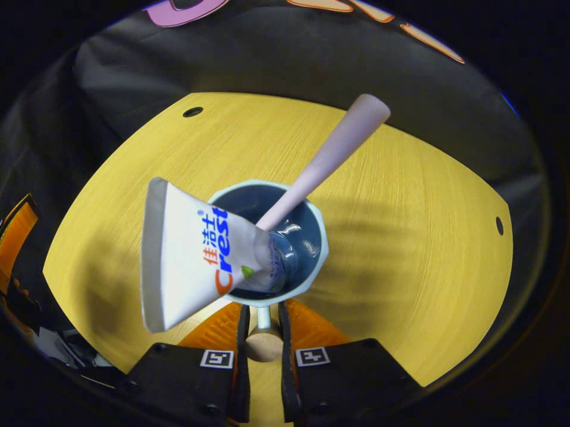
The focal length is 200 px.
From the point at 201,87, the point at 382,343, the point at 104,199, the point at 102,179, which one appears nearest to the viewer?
the point at 382,343

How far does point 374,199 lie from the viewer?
23.4 centimetres

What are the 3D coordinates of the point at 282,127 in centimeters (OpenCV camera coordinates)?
(-0.1, -17.3, 30.6)

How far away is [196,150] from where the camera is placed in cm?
27.5

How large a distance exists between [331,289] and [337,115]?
35.6cm

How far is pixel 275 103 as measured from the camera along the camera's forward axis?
35.4 cm

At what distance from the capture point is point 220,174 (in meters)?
0.250

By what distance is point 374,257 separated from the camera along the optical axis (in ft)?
0.642

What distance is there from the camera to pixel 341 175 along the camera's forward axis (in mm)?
253

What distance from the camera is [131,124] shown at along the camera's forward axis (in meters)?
0.499

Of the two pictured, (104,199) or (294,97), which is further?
(294,97)

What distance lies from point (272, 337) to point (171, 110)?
1.826 ft

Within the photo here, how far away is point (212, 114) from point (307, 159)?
9.77 inches

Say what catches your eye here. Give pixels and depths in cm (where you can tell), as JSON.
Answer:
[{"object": "pink toothbrush", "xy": [333, 151]}, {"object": "pale cup", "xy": [318, 237], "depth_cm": 10.3}, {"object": "white toothpaste tube", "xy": [184, 255]}]

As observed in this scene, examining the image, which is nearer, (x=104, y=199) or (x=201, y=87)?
(x=104, y=199)

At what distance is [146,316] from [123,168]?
38.3 cm

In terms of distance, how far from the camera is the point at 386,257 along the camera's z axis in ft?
0.641

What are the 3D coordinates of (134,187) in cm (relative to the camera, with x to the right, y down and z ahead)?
(-24.5, -5.3, 23.8)
